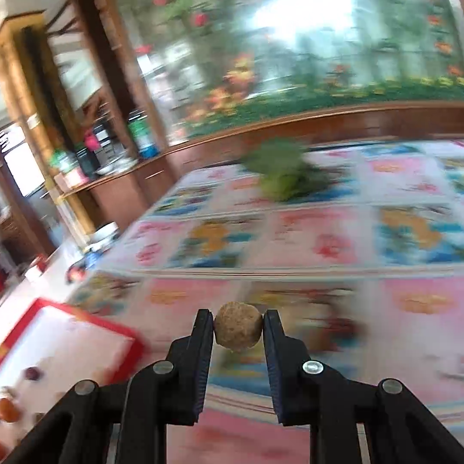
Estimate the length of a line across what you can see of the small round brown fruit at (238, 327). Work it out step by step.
Actual span ≈ 2.4 cm
Edge pixels: (238, 301), (238, 352)
Span in pixels = 352 - 301 = 51 px
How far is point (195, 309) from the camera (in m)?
0.294
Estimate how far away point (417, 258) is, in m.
0.239
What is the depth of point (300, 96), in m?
1.076
